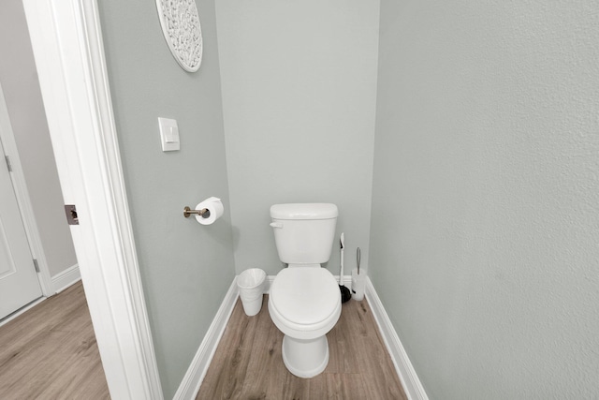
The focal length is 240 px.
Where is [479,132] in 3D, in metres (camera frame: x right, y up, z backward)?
(0.48, 0.18, -0.64)

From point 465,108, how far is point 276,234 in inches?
43.2

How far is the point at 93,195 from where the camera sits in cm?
63

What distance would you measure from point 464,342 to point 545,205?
18.7 inches

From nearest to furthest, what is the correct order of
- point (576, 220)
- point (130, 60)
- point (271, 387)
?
point (576, 220)
point (130, 60)
point (271, 387)

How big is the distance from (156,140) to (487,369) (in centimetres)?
121

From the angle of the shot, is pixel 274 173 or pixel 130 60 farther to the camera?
pixel 274 173

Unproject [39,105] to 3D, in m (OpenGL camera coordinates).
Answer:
(-1.92, 0.70, -1.78)

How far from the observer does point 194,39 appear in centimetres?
110

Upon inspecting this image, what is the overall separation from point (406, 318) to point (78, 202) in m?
1.30

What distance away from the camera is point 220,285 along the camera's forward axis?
1.47m

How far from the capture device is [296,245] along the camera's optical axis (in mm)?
1451

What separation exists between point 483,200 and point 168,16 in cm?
122

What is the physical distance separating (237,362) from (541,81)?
1.55 metres

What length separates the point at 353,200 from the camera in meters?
1.65

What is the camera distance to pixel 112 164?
2.08 ft

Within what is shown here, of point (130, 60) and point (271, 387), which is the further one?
point (271, 387)

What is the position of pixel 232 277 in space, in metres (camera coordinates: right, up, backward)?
(-0.48, -0.56, -1.72)

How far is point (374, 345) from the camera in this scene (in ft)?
4.40

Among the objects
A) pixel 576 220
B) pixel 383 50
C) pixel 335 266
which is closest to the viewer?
pixel 576 220

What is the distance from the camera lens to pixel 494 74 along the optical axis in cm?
59

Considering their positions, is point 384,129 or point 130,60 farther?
point 384,129

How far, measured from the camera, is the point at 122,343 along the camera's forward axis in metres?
0.72
